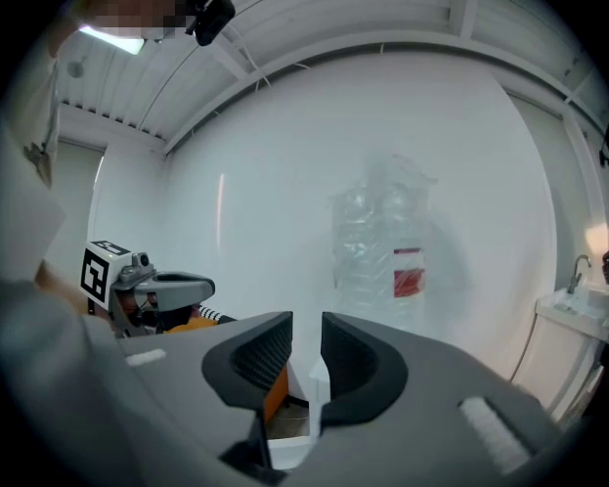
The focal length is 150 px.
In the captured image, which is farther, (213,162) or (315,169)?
(213,162)

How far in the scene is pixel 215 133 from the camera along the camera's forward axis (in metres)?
1.207

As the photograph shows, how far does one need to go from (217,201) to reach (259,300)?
0.844 metres

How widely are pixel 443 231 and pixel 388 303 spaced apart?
0.521m

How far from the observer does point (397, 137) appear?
57.3 centimetres

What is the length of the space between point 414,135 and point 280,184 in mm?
789

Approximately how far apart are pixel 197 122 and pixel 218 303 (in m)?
2.050

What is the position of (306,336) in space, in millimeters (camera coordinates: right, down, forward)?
(10, 522, 749)

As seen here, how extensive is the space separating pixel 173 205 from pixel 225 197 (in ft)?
3.838

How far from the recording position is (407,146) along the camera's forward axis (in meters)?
0.556

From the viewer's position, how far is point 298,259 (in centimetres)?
77.9

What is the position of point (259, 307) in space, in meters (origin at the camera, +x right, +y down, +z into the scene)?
(-0.286, 0.408, 0.881)

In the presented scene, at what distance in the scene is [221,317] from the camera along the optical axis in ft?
3.232

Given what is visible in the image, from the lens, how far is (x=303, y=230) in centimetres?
77.2

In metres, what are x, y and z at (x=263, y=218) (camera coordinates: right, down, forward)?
(-0.252, -0.152, 0.881)

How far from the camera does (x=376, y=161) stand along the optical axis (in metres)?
0.621

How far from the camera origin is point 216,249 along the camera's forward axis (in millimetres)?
1065

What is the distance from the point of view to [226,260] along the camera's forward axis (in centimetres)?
101.3

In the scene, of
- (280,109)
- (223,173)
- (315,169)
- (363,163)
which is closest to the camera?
(363,163)

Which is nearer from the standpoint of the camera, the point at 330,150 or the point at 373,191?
the point at 373,191

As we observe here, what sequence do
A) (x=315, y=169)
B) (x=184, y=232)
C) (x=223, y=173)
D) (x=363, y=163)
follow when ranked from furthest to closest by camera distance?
(x=184, y=232)
(x=223, y=173)
(x=315, y=169)
(x=363, y=163)

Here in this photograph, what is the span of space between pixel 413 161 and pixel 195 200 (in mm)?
1753

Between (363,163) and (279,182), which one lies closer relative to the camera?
(363,163)
